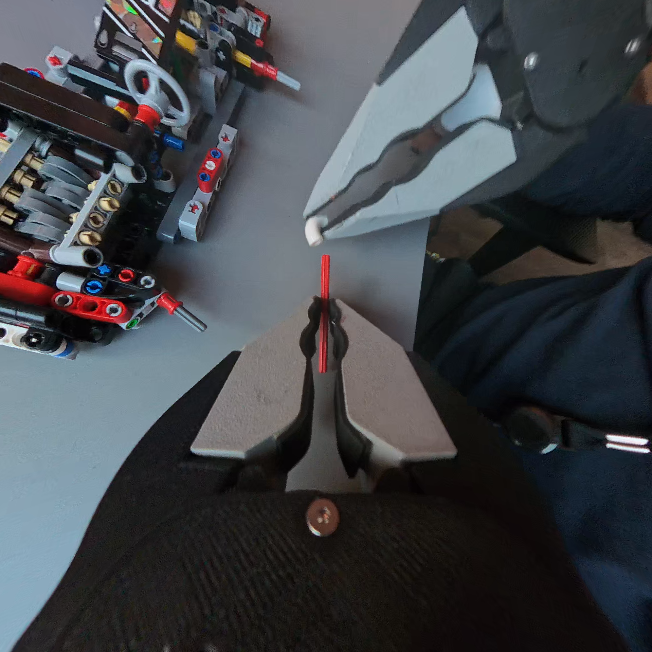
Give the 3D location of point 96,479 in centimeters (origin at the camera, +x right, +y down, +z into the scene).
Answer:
(-9.5, 6.4, 11.4)

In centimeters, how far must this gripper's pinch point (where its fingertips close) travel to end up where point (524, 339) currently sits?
16.1

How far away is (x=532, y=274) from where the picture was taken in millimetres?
1312

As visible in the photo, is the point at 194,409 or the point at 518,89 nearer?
the point at 194,409

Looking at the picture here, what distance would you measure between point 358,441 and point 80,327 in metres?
0.119

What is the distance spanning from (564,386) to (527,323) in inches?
2.28

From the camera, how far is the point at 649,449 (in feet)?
0.467

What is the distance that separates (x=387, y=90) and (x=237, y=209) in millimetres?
97

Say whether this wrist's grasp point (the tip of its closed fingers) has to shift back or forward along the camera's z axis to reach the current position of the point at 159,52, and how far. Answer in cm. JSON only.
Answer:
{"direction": "back", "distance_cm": 3.9}

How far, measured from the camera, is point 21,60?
142 millimetres

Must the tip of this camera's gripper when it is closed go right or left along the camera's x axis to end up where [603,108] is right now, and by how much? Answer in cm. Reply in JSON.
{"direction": "right", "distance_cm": 12.4}

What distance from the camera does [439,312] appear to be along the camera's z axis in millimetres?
292

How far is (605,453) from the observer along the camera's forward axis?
0.154 meters

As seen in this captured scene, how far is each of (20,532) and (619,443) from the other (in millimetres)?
279

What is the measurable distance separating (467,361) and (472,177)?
146 mm

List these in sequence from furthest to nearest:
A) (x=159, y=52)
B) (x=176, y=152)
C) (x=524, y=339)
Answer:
(x=524, y=339), (x=176, y=152), (x=159, y=52)

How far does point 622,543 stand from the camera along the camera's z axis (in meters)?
0.137

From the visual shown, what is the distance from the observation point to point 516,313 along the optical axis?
0.228 meters

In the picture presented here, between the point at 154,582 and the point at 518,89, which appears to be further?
the point at 518,89

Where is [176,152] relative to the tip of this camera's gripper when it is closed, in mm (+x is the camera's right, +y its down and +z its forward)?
(-86, -85, 6)

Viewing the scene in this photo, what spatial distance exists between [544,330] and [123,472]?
9.86 inches

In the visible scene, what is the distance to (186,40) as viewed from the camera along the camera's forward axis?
14.6cm

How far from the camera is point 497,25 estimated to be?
0.114 m

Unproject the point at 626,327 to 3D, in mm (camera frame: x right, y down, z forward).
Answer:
(192, 1, 175)

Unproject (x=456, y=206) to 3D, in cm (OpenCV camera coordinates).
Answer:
(6.7, -6.1, 14.0)

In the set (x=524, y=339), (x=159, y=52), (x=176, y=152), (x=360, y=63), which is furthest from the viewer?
(x=360, y=63)

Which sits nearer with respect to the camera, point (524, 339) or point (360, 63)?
point (524, 339)
